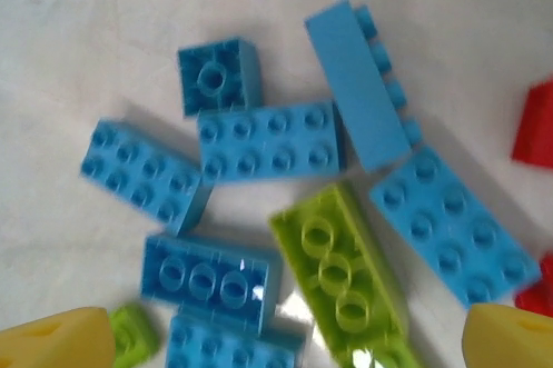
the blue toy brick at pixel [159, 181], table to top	23 mm
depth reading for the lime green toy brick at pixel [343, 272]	176 mm
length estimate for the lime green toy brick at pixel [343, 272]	60 mm
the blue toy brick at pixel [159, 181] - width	31 mm
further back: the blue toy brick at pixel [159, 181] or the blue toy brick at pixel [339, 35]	the blue toy brick at pixel [159, 181]
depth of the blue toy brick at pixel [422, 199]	172 mm
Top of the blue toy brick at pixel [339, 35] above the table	32 mm
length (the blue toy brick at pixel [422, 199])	62 mm
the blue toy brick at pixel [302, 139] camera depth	186 mm
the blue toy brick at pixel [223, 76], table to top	23 mm
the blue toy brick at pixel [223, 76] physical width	36 mm
